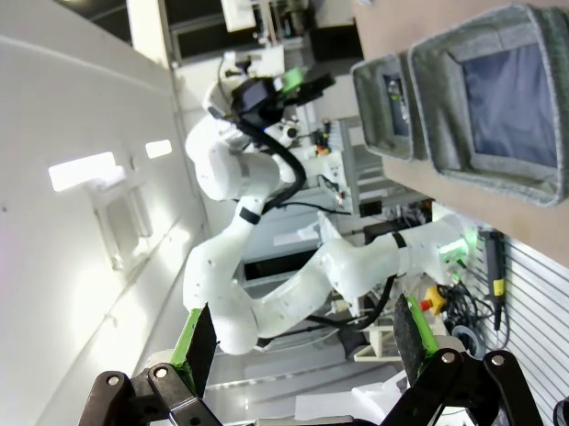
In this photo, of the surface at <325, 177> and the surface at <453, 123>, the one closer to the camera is the surface at <453, 123>.
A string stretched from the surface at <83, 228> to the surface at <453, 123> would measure 2.39m.
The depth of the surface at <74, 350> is 1.67m.
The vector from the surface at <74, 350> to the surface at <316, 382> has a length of 3.00m.
